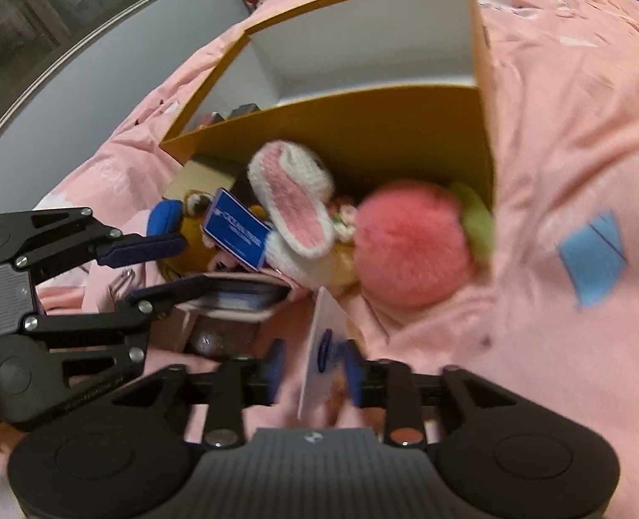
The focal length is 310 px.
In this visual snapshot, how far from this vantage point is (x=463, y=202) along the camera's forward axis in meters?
0.185

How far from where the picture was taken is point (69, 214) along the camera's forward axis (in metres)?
0.141

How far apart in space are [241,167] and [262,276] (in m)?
0.127

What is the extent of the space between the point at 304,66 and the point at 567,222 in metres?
0.386

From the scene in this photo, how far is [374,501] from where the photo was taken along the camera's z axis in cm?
3.8

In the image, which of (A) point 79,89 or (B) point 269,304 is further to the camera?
(A) point 79,89

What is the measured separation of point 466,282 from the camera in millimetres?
187

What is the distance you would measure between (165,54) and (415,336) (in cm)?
186.4

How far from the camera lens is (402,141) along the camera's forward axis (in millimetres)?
185

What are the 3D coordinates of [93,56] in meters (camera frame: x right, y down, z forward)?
(-1.057, -0.977, 0.957)

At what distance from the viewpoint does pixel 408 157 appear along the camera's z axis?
0.196 meters

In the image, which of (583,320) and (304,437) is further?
(583,320)

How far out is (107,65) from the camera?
1.041 m

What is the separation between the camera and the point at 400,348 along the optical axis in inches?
7.82

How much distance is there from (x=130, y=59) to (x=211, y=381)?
1.755 m

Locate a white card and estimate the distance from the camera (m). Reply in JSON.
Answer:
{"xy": [320, 346], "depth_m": 0.128}

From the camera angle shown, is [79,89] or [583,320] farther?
[79,89]

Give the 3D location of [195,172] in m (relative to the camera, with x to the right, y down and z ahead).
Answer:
(-0.111, -0.079, 0.262)
